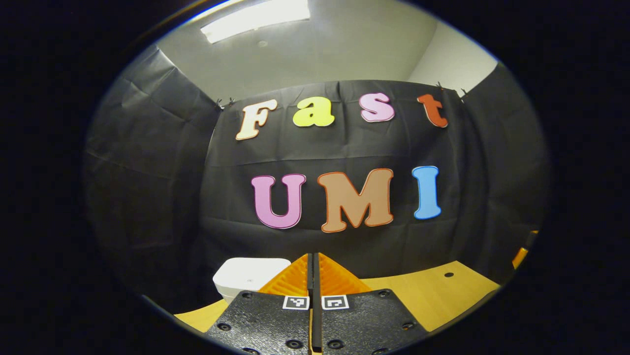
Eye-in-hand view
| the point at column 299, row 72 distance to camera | 161 centimetres. |
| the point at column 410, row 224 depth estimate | 56 centimetres. |
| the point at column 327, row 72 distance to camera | 163 centimetres. |
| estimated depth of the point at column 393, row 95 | 66 centimetres. |
